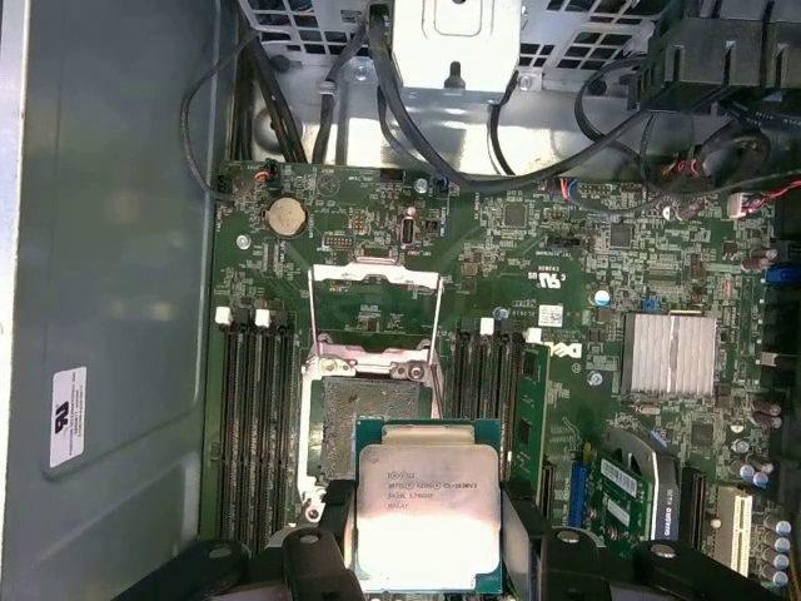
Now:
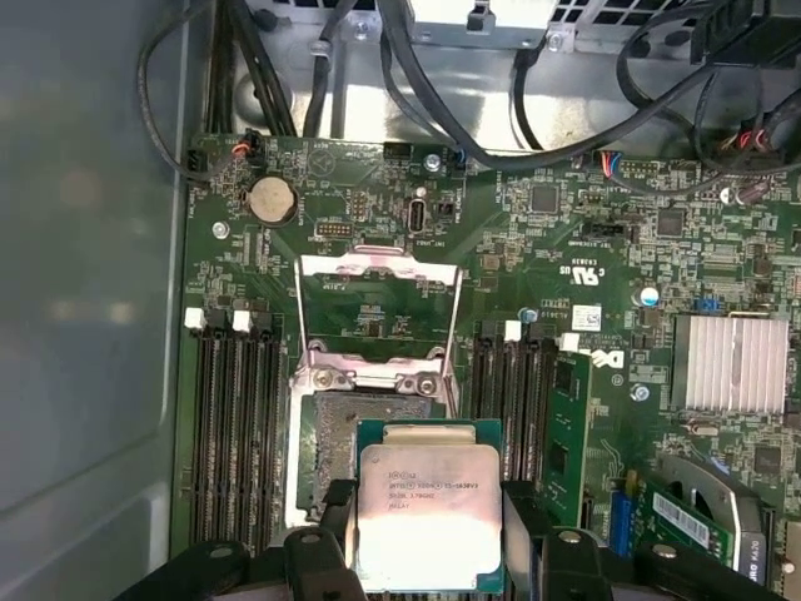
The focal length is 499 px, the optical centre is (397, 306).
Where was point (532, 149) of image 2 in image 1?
[505, 174]
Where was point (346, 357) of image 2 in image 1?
[348, 348]
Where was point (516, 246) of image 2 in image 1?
[491, 255]
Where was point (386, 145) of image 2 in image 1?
[382, 171]
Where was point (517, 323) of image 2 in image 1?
[490, 320]
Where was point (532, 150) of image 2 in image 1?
[505, 175]
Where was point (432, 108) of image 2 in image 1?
[419, 147]
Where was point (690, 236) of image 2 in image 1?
[637, 246]
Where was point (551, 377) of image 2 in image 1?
[520, 365]
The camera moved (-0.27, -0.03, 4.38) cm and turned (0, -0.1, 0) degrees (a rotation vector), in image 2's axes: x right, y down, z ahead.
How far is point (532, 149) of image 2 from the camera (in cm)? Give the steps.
Same point in image 1: (505, 174)
Lens distortion: small
With the camera's turn undone = (505, 174) rotated by (0, 0.1, 0) degrees = (506, 174)
Parallax in x = 506 - 532 = -26 px
Pixels from centre = 506 - 397 = 109 px
Depth = (focal length * move right - pixels from centre * move ahead) / parallax = (499 * (-0.27) - 109 * 4.38) / (-26) = (-134.73 - 477.42) / (-26) = -612.15 / (-26) = 23.5 cm
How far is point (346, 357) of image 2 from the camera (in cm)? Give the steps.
Same point in image 1: (348, 348)
Lens distortion: small
With the camera's turn undone = (348, 348) rotated by (0, 0.1, 0) degrees = (349, 348)
Parallax in y = 348 - 357 = -9 px, too small to triangulate
Depth: about 21.9 cm
